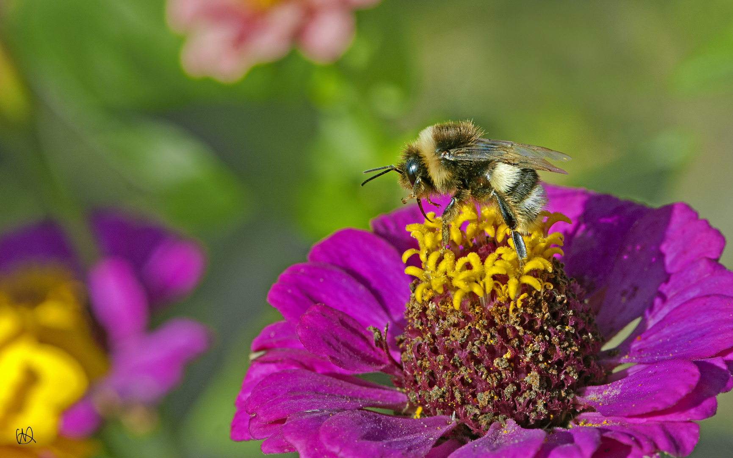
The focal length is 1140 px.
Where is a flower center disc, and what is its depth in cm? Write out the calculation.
Pixel: (495, 327)
Endpoints: (431, 214), (539, 425)
Size in pixels = sqrt((539 - 431)^2 + (425 - 214)^2) = 237 px
Physical size: about 2.0 cm
Distance from the camera = focal length * physical size / size in pixels = 1140 * 2.0 / 237 = 9.6 cm
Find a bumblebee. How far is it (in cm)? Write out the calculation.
Pixel: (476, 175)
Endpoints: (366, 171), (543, 191)
Size in pixels = sqrt((543 - 366)^2 + (191 - 171)^2) = 178 px
Physical size: about 1.5 cm
Distance from the camera = focal length * physical size / size in pixels = 1140 * 1.5 / 178 = 9.6 cm
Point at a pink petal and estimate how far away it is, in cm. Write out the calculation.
Pixel: (316, 394)
Endpoints: (247, 398), (403, 394)
Size in pixels = sqrt((403 - 247)^2 + (398 - 394)^2) = 156 px
Physical size: about 1.3 cm
Distance from the camera = focal length * physical size / size in pixels = 1140 * 1.3 / 156 = 9.5 cm
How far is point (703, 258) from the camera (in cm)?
9.8
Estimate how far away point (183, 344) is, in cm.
14.2
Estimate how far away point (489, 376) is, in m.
0.095
